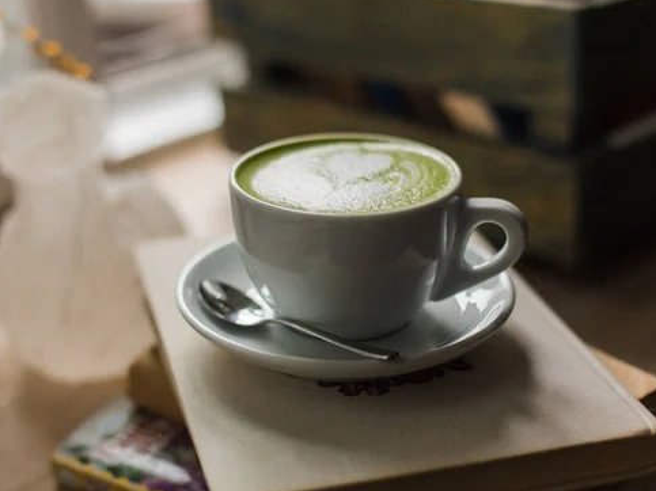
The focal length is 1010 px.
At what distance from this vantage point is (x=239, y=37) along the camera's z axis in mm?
988

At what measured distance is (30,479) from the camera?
0.60 meters

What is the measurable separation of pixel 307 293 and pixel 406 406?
3.0 inches

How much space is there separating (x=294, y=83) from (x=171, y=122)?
22 cm

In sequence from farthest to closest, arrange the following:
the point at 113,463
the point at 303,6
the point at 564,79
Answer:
the point at 303,6, the point at 564,79, the point at 113,463

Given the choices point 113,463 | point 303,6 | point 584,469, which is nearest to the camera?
point 584,469

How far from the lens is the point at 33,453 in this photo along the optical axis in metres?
0.63

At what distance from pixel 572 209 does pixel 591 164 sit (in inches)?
1.4

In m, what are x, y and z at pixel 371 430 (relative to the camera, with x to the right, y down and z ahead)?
(0.02, 0.09, 0.49)

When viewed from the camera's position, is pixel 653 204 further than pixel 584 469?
Yes

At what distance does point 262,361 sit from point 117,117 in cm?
72

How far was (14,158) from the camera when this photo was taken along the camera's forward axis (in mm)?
693

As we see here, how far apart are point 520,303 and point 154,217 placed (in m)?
0.29

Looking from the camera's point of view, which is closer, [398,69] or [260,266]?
[260,266]

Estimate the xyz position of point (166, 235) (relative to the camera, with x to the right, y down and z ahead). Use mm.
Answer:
(-121, -8, 752)

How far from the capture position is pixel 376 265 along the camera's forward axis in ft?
1.63

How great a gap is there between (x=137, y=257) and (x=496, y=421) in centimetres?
28

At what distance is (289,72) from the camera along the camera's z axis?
100cm

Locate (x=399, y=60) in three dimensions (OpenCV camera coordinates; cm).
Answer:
(6, -16, 86)

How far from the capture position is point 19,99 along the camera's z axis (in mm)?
692

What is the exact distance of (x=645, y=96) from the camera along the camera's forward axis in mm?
966

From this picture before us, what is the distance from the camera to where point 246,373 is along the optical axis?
53cm

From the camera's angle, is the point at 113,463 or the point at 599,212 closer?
the point at 113,463
